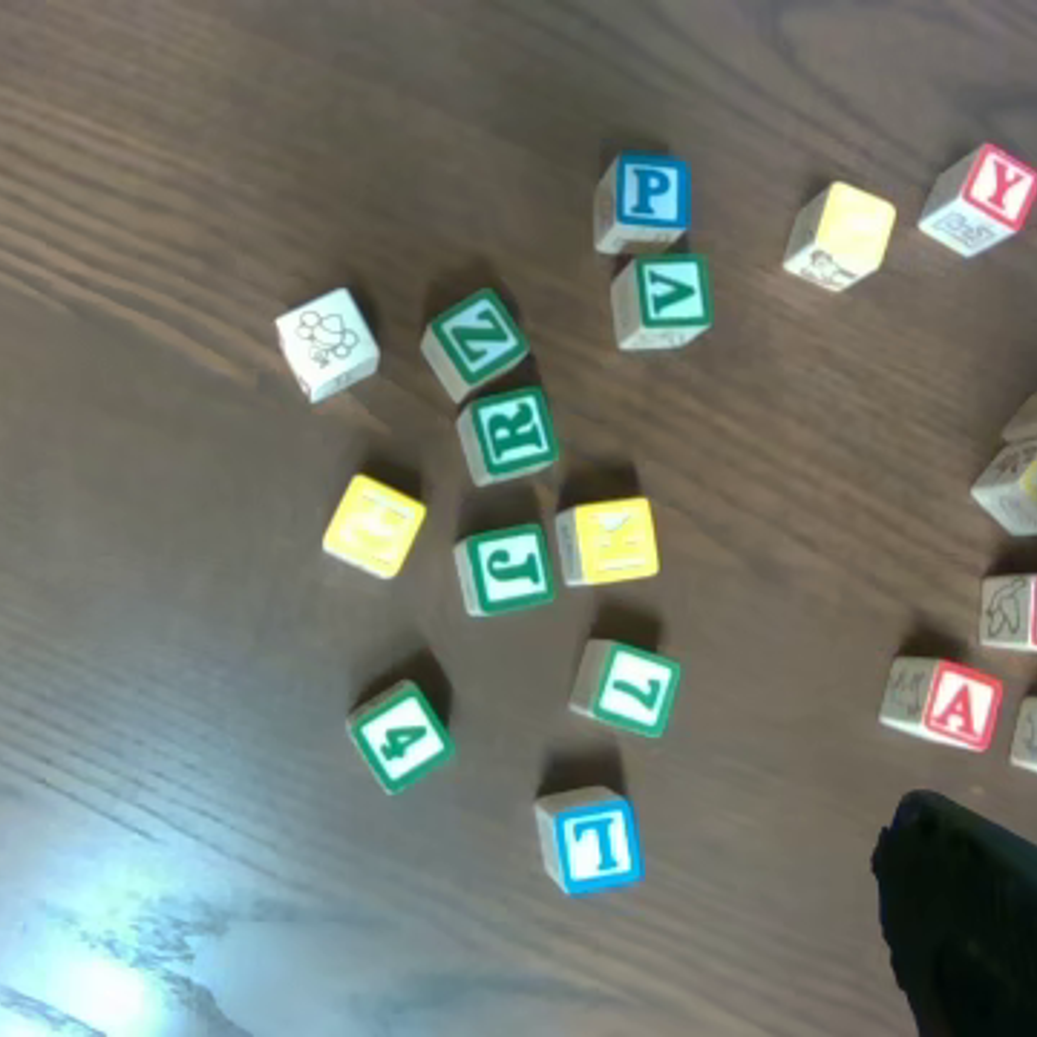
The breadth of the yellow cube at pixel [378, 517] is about 3.0 centimetres.
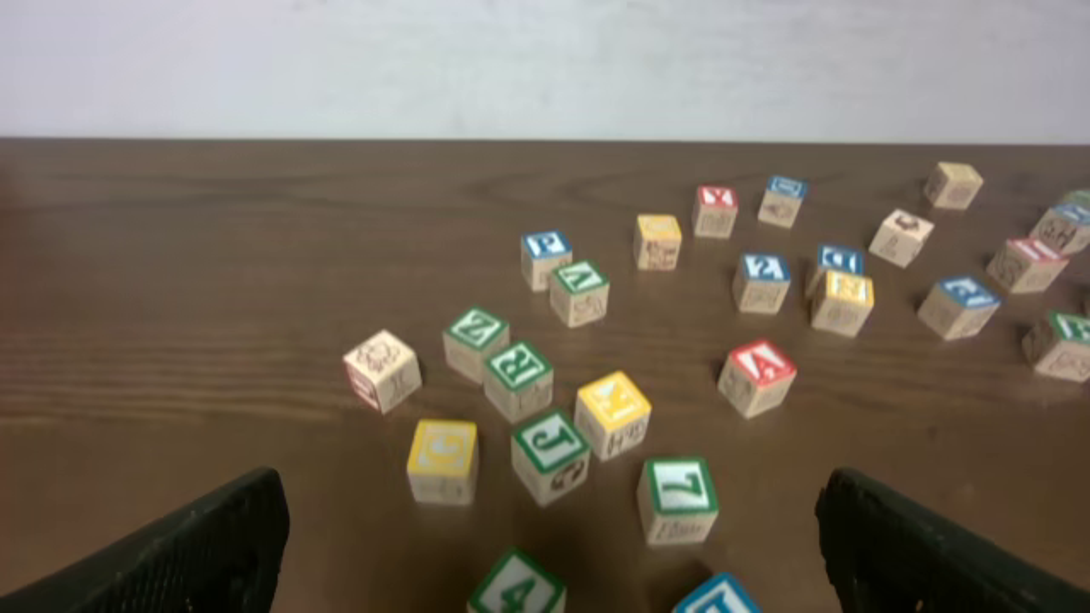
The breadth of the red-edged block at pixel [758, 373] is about 4.3 centimetres.
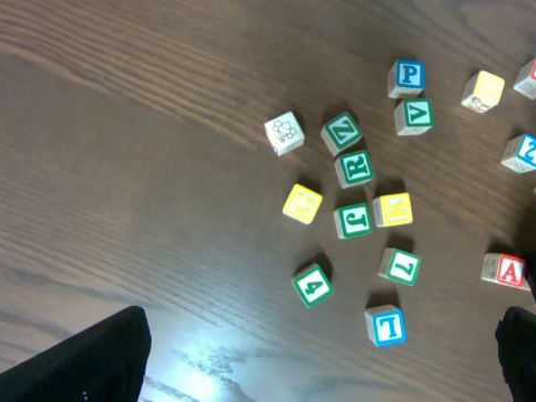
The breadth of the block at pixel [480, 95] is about 3.8 centimetres.
